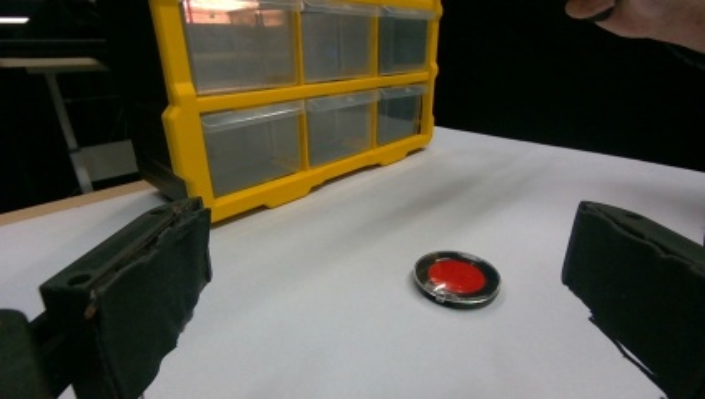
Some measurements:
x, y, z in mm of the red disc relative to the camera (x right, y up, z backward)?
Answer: (74, -54, -263)
